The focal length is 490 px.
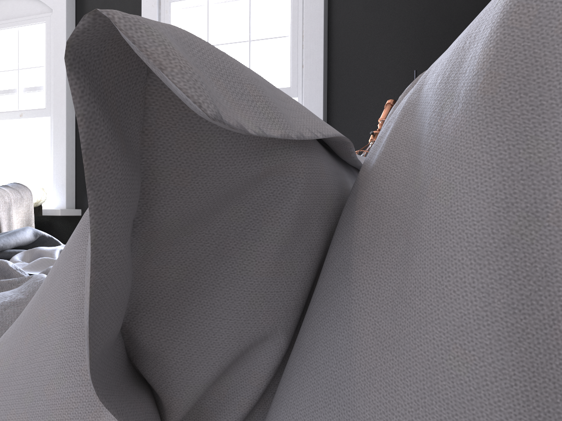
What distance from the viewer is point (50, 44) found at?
5.19 meters

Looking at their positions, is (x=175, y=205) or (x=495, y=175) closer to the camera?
(x=495, y=175)

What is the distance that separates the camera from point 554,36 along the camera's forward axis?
0.23 meters

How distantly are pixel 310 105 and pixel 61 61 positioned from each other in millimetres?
2799

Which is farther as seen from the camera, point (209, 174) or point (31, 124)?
point (31, 124)

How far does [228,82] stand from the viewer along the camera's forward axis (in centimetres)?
23

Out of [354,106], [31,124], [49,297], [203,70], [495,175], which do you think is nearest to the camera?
[203,70]

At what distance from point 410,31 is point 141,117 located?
13.9 ft

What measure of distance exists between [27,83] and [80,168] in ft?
3.77

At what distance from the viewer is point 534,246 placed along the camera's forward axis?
0.22m

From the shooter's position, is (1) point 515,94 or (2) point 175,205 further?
(2) point 175,205

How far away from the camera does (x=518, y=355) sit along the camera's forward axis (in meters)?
0.22

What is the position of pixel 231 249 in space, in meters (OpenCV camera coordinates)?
(-0.03, 0.02, 0.33)

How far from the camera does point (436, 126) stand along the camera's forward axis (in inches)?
11.0

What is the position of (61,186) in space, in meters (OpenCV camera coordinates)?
(-2.31, -0.35, 5.12)

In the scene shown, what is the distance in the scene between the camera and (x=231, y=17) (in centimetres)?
450

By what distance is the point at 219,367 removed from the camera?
0.34 metres

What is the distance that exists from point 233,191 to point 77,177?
5.39 metres

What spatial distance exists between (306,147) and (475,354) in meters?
0.17

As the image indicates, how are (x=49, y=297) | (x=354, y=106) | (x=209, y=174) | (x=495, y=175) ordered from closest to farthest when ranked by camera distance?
(x=495, y=175) → (x=209, y=174) → (x=49, y=297) → (x=354, y=106)

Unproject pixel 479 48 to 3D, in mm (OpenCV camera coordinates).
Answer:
(105, -90, 256)

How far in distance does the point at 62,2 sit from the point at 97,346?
5.79m

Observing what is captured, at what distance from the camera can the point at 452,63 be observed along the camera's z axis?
0.29 m
